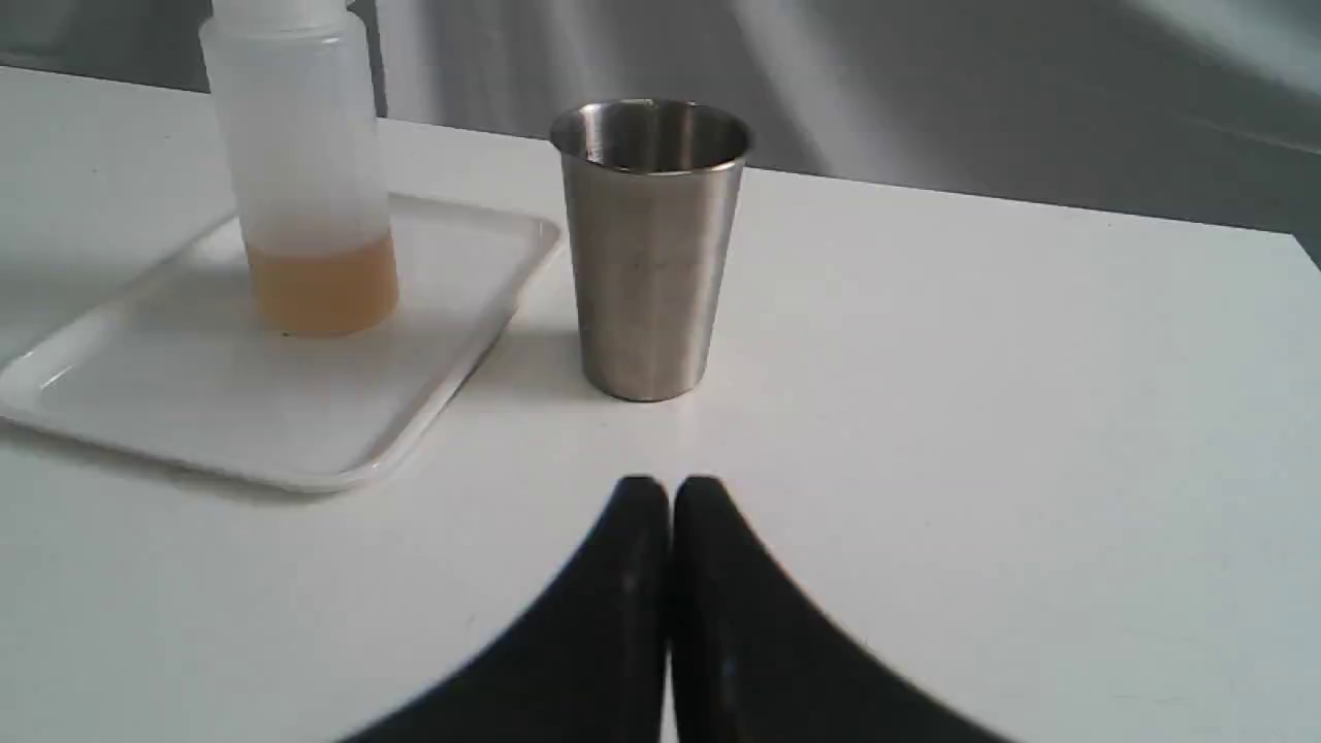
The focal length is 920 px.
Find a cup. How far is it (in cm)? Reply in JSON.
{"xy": [648, 249], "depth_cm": 41.1}
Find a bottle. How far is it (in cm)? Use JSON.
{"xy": [310, 185], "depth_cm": 43.5}
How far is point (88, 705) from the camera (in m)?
0.295
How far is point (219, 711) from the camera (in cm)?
29.7
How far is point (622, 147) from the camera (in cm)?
46.3
